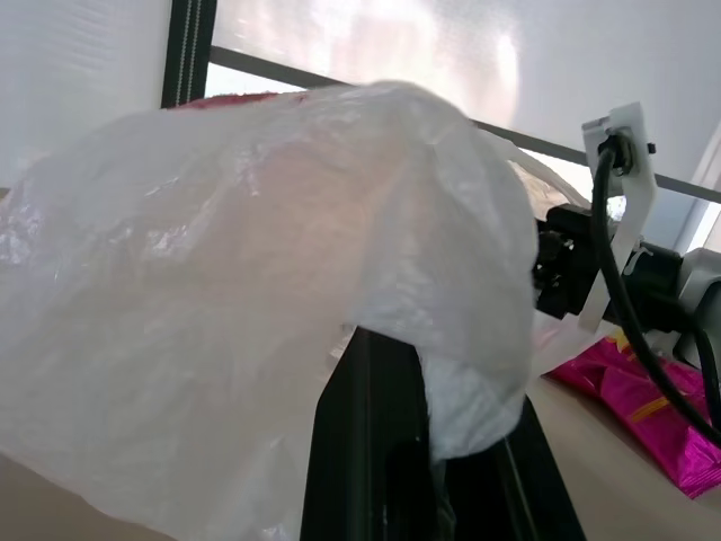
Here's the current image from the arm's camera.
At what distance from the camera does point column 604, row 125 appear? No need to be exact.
20 centimeters

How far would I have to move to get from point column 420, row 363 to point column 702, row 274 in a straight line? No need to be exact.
22 centimeters

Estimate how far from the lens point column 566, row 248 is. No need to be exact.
24 centimeters

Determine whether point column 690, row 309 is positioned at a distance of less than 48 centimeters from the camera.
yes

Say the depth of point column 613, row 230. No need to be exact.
22 centimeters

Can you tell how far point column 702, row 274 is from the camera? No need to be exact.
22 centimeters

